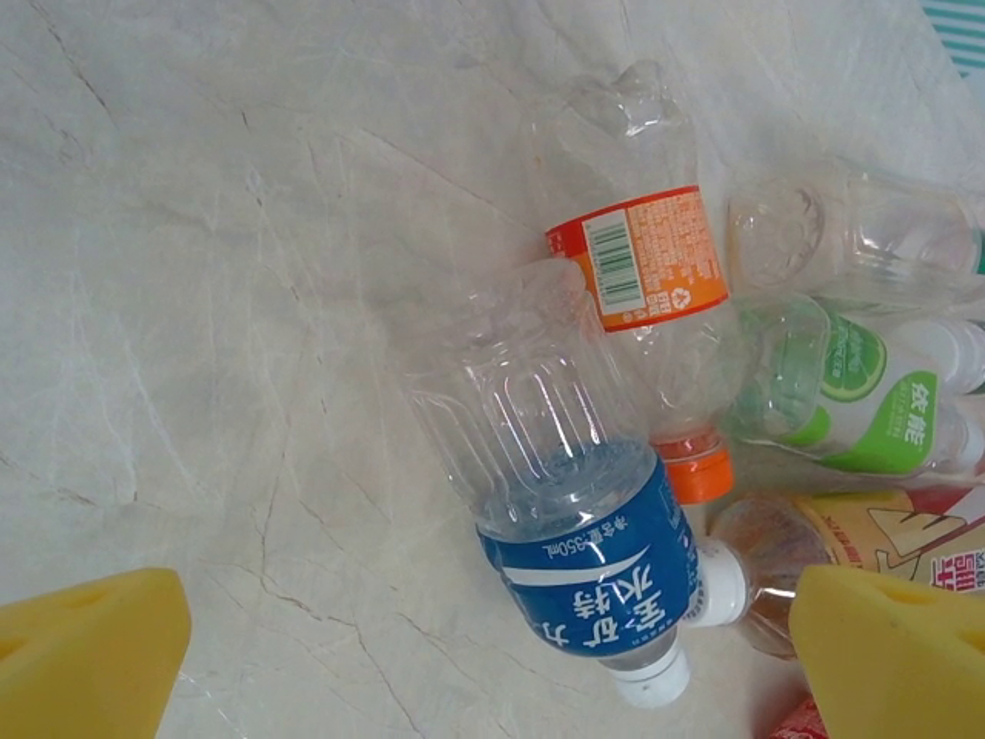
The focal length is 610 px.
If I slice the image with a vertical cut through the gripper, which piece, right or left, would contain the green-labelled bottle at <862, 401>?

right

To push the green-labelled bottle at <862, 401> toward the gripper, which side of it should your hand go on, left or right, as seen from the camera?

right

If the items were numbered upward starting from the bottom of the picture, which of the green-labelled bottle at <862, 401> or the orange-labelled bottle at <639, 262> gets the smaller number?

the green-labelled bottle

